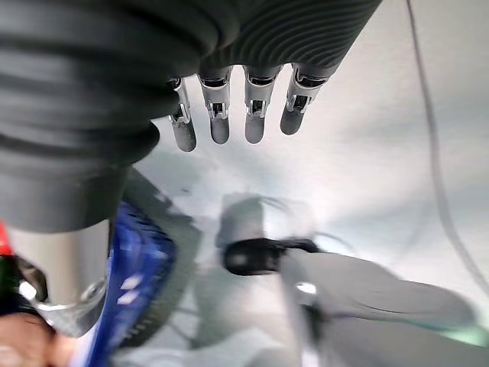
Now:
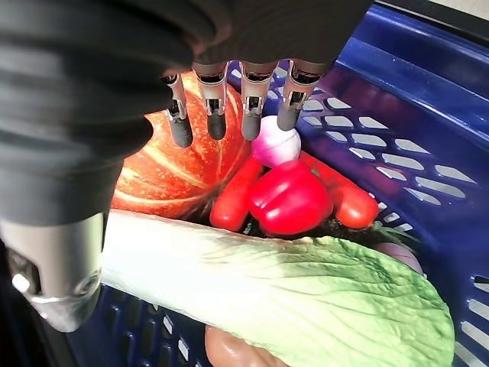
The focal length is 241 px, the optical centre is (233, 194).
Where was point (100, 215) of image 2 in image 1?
on the gripper
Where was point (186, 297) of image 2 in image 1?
out of view
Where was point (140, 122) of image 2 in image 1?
on the gripper
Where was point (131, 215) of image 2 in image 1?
out of view
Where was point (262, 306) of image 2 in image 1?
out of view
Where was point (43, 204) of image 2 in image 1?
on the gripper
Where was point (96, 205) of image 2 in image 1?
on the gripper
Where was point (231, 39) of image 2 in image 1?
on the gripper
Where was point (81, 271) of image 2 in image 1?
on the gripper
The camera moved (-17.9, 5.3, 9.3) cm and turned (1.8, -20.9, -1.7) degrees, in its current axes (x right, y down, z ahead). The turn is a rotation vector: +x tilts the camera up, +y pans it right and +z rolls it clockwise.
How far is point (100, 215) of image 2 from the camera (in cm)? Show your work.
In image 1: it moves with the camera, so can't triangulate
Depth: about 6.4 cm
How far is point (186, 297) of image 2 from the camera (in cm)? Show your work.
In image 1: out of view, so can't triangulate
Depth: about 17.6 cm
